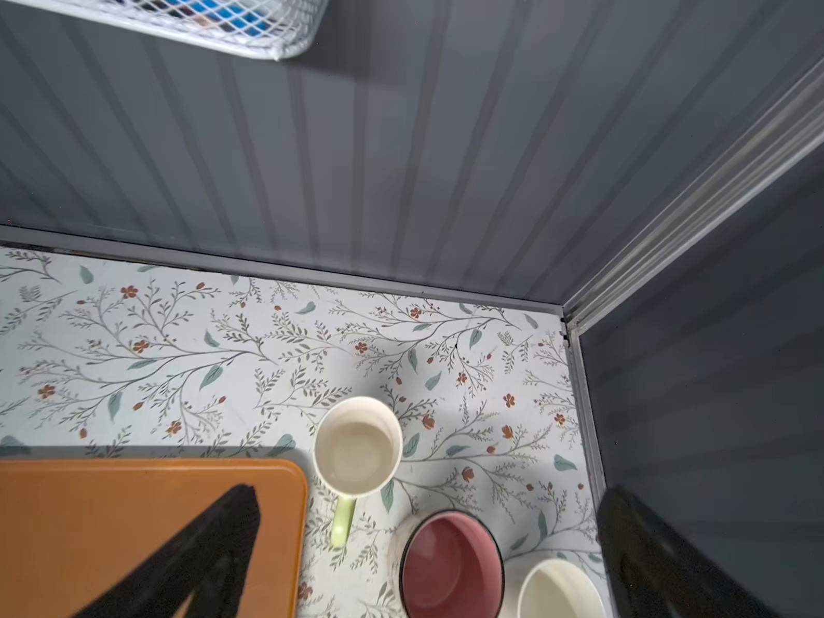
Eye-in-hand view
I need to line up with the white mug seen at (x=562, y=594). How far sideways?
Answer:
right 129 millimetres
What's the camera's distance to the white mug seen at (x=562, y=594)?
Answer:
349 millimetres
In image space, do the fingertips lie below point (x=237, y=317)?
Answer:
yes
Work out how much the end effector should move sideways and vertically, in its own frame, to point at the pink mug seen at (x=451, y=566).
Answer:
right 18 millimetres; down 309 millimetres
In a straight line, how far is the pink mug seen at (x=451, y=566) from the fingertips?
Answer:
346 millimetres
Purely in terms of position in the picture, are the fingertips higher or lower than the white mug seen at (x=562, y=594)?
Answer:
higher
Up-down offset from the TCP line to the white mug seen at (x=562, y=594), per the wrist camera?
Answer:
down 309 millimetres
